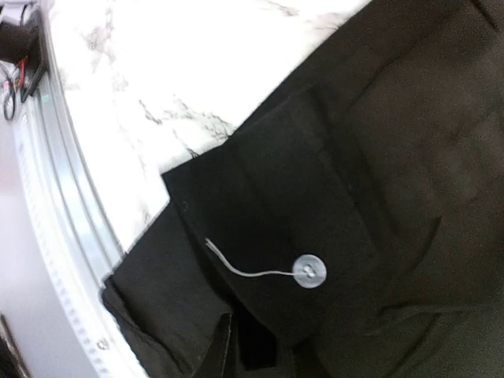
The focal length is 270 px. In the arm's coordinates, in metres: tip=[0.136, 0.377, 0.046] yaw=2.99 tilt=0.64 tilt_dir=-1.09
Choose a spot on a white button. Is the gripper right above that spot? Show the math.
White button: at (309, 271)
Where the gripper would land: (271, 301)
Gap right in the picture ≈ 0.018 m
Gap up in the picture ≈ 0.016 m
Picture right, in the arm's axes = (cos(yaw), sin(yaw)) = (cos(2.99), sin(2.99)) = (-0.989, 0.151)
Picture up, in the arm's axes = (-sin(yaw), cos(yaw)) = (-0.151, -0.989)
Move = gap right × picture right + gap up × picture up = 0.018 × (-0.989, 0.151) + 0.016 × (-0.151, -0.989) = (-0.020, -0.013) m
New position = tip + move = (0.136, 0.377) + (-0.020, -0.013) = (0.116, 0.364) m
Distance to move = √((-0.020)² + (-0.013)²) = 0.024 m
Lined up (within 0.02 m)? 0.024 ≥ 0.02, so no
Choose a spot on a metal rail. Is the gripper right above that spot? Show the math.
Metal rail: at (55, 236)
Where the gripper would land: (271, 301)
Gap right in the picture ≈ -0.213 m
Gap up in the picture ≈ 0.013 m
Picture right, in the arm's axes = (cos(yaw), sin(yaw)) = (cos(2.99), sin(2.99)) = (-0.989, 0.151)
Picture up, in the arm's axes = (-sin(yaw), cos(yaw)) = (-0.151, -0.989)
Move = gap right × picture right + gap up × picture up = -0.213 × (-0.989, 0.151) + 0.013 × (-0.151, -0.989) = (0.209, -0.045) m
New position = tip + move = (0.136, 0.377) + (0.209, -0.045) = (0.345, 0.332) m
Distance to move = √(0.209² + (-0.045)²) = 0.214 m
Lined up (within 0.02 m)? 0.214 ≥ 0.02, so no
